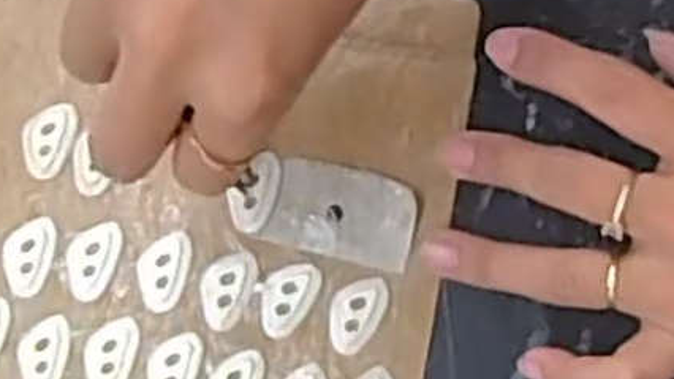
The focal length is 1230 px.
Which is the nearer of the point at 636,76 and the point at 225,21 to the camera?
the point at 225,21

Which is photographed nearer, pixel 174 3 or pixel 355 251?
pixel 174 3

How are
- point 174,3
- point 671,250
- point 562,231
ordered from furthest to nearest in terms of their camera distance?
point 562,231
point 671,250
point 174,3

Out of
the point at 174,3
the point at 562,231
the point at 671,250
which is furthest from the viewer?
the point at 562,231

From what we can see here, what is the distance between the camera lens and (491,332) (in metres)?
0.390

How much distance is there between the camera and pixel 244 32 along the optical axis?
300mm

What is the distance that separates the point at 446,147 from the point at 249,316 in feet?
0.274

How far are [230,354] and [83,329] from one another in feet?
0.160

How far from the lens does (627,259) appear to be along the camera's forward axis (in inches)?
14.24

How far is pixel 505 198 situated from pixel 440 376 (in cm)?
6.1

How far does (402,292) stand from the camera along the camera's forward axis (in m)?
0.393

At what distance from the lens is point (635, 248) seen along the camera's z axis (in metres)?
0.360

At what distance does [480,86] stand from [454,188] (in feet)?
0.119

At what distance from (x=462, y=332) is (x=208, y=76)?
13.5cm

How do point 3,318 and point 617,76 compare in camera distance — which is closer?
point 617,76

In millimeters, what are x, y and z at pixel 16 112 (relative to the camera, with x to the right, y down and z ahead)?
(-107, -26, 421)

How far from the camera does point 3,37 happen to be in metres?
0.426

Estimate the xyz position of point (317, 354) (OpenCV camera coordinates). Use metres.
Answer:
(-0.006, 0.053, 0.393)

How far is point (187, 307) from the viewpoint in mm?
401

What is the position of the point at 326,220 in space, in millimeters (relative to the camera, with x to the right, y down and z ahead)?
(-3, 10, 400)

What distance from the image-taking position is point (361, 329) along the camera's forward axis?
15.47 inches

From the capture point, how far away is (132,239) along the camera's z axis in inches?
16.03

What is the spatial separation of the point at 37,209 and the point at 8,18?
67 millimetres
